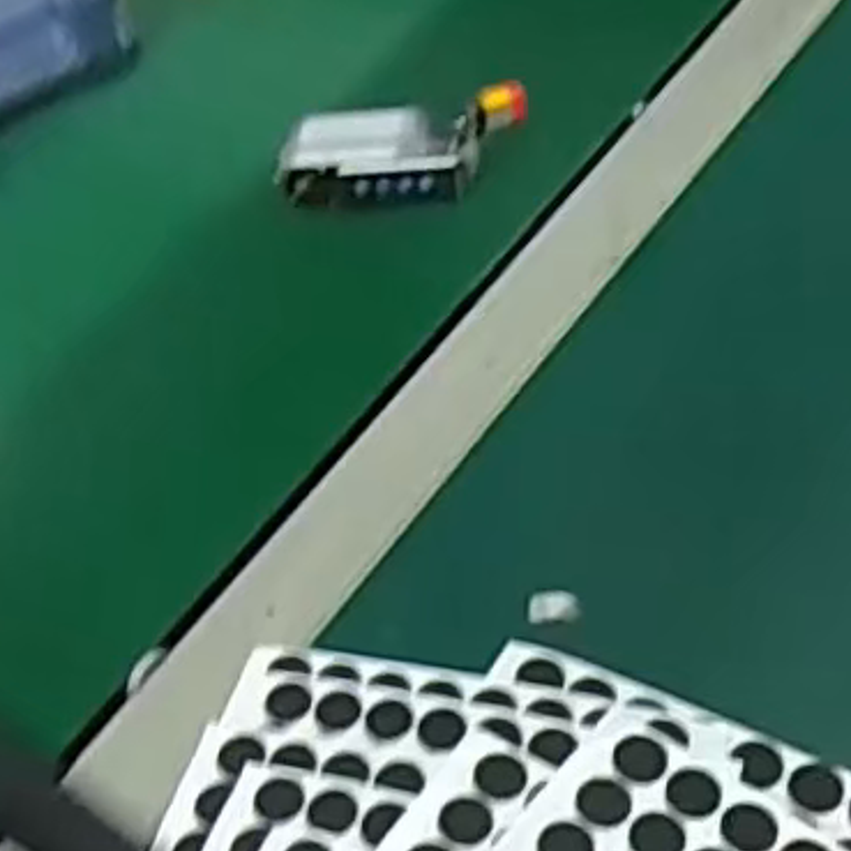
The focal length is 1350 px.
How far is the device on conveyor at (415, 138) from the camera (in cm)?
56.6
